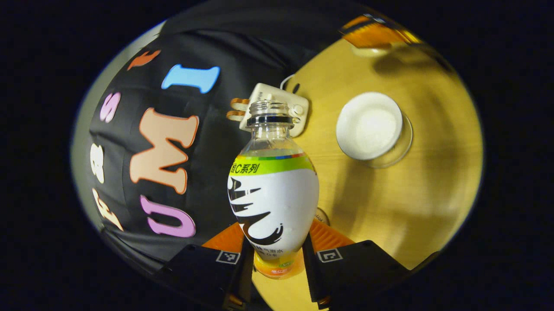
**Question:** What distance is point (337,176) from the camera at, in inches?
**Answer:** 9.3 inches.

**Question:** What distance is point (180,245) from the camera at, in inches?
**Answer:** 17.7 inches.

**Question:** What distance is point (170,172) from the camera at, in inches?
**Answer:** 17.8 inches.

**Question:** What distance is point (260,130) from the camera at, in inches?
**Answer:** 3.6 inches.

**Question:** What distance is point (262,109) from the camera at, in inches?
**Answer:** 3.5 inches.

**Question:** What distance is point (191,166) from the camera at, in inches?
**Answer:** 19.7 inches.

